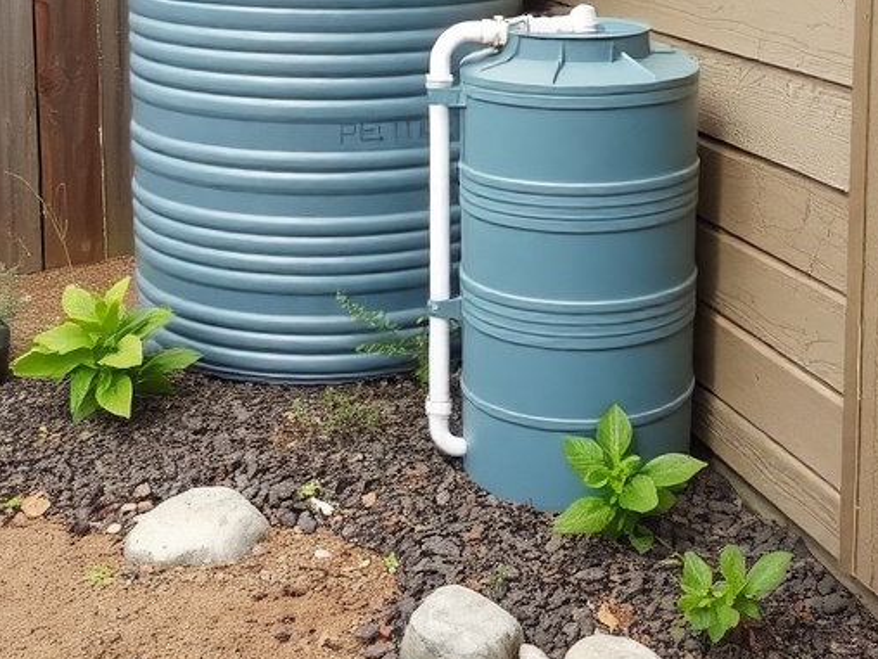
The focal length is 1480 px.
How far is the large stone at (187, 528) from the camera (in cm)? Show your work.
Edges: (126, 535), (269, 528)
True span ≈ 30.4 cm
Span in pixels = √((269 - 126)² + (535 - 528)²) = 143 px
Depth = focal length × true span / span in pixels = 1480 × 30.4 / 143 = 314.6 cm
